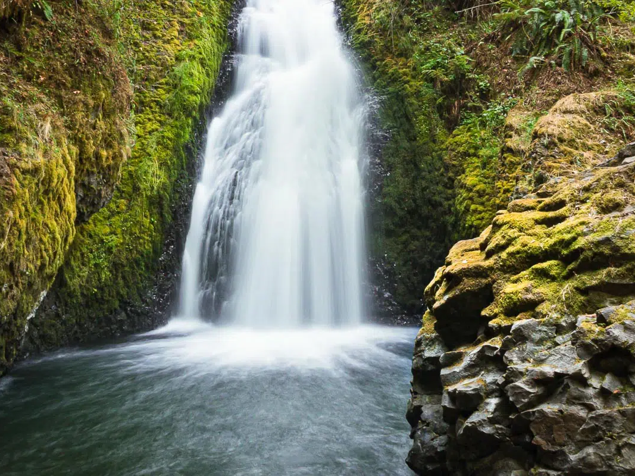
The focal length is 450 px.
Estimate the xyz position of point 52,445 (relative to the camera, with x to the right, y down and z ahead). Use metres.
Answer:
(-2.38, 1.87, 3.96)

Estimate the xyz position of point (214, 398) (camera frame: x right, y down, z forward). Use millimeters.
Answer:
(-1182, 1846, 5100)

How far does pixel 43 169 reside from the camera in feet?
16.5

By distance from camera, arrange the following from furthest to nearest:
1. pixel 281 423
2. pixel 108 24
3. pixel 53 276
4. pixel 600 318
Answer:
pixel 108 24 → pixel 53 276 → pixel 281 423 → pixel 600 318

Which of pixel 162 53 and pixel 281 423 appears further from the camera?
pixel 162 53

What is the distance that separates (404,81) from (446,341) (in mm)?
8362

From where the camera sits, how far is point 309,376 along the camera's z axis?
5.82 metres

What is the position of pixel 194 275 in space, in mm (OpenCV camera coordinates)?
(-2475, 750, 8963)

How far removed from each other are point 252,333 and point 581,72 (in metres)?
7.52

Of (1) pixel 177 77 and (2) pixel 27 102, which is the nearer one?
(2) pixel 27 102

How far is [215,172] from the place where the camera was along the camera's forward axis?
32.9 ft

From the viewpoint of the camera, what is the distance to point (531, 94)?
8.24 m

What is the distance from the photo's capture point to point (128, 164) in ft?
27.0

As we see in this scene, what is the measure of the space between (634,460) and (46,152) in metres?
5.91

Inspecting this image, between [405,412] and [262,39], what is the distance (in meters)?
11.9

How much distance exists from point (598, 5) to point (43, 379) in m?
11.0

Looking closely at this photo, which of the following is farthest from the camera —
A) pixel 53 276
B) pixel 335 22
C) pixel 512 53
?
pixel 335 22

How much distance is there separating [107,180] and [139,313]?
8.84ft

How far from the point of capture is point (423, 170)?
374 inches

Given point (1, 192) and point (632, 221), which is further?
point (1, 192)

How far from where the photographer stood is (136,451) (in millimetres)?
3915

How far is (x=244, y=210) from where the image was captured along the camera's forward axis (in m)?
9.59

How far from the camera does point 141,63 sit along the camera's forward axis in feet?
30.9
